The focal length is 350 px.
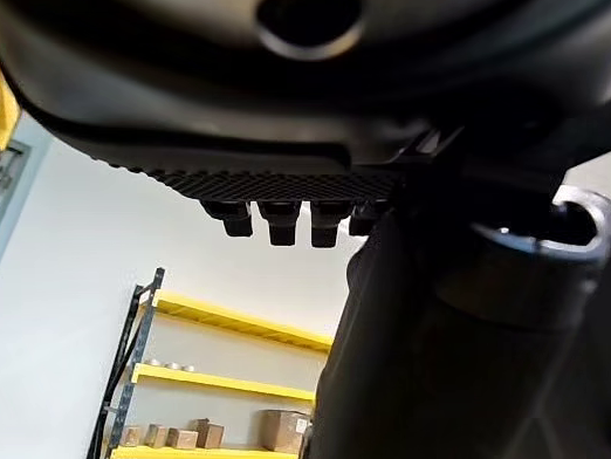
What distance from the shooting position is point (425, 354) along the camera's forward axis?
0.201 feet

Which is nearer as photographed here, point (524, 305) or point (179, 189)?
point (524, 305)

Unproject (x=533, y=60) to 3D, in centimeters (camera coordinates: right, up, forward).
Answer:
(3.3, 2.4, 5.4)

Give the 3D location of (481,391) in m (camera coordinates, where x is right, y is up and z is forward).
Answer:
(0.031, -0.029, 0.061)

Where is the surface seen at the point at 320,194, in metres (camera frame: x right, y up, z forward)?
(0.004, 0.008, 0.086)

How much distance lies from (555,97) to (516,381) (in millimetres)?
47

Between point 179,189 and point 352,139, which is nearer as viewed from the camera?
point 352,139

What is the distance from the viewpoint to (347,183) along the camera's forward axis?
0.252 feet

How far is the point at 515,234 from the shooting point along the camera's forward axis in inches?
2.39

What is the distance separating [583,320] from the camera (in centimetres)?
6.2

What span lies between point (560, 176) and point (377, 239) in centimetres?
3.2

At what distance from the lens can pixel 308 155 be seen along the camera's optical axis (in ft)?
0.21

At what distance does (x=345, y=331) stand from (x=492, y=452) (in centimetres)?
3.5

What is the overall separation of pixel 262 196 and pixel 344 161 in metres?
0.03

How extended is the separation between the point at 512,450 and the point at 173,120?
0.281ft

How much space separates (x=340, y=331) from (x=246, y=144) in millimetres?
46

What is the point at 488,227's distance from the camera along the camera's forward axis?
6.1cm

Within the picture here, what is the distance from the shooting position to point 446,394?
61 millimetres

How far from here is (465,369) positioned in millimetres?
60

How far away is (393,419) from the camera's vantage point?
6.3 cm

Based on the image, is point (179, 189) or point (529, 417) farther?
point (179, 189)
